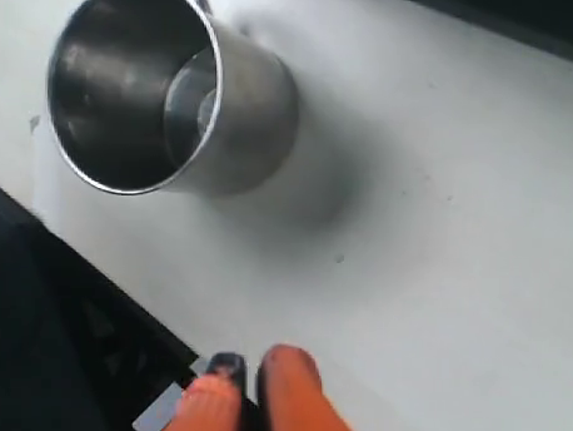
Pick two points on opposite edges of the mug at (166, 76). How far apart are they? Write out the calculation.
Real span ~ 11.0 cm
Edge pixels: (48, 76), (292, 76)
Apparent span = 292 - 48 = 244 px
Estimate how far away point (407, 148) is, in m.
0.273
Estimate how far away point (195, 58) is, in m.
0.319
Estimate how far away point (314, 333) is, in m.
0.293
